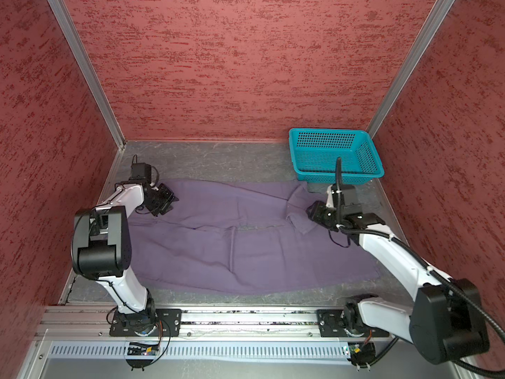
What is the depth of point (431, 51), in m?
0.864
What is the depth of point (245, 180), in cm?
110.4
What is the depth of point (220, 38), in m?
0.881
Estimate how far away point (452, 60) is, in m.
0.789
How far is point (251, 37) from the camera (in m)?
0.876
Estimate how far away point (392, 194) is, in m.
1.072
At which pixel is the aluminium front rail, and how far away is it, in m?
(57, 322), 0.764 m
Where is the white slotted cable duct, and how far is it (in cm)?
(55, 350), 71.5 cm
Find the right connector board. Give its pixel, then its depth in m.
(364, 353), 0.716 m
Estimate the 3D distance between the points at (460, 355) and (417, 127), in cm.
74.2
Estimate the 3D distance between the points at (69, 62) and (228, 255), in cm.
87.0
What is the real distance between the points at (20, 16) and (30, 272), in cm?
69.4
